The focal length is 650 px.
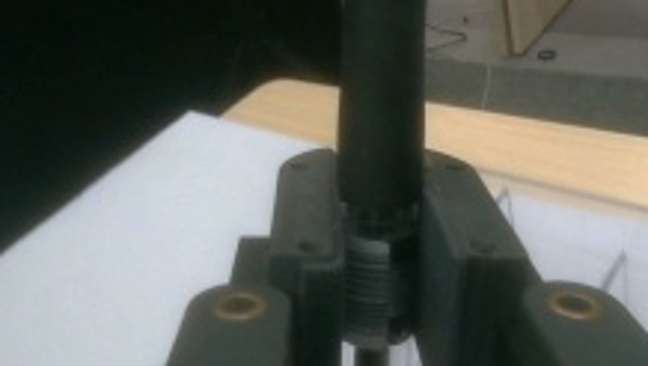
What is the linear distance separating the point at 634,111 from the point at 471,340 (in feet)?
5.134

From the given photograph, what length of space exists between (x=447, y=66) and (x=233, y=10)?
0.713m

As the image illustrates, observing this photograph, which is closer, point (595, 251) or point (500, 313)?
point (500, 313)

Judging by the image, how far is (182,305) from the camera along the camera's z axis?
37.9cm

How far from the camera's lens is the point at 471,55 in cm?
185.2

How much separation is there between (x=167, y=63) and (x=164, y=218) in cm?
88.7

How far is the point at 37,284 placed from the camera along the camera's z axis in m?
0.430

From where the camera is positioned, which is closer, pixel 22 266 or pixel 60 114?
pixel 22 266

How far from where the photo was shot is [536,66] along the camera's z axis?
67.63 inches

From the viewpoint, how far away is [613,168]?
405 mm

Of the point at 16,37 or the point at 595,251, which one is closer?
the point at 595,251

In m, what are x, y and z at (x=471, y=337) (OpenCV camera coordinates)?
(0.017, 0.018, 0.076)

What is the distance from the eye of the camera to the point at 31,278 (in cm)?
43.6

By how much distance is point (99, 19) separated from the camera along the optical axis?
3.696 ft

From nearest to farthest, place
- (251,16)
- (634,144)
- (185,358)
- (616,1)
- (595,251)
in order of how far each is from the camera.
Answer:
(185,358), (595,251), (634,144), (251,16), (616,1)

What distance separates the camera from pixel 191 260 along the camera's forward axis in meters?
0.408

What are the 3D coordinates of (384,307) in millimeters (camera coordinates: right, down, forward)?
(9, 17, 91)

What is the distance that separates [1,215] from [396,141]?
1083mm

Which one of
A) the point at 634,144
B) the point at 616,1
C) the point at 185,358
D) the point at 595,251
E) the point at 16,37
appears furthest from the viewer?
the point at 616,1

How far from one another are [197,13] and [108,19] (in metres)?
0.220

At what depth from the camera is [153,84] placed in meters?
1.252

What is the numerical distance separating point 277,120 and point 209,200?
5.16 inches

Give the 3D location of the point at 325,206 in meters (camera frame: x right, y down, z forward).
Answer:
(0.000, 0.003, 0.089)
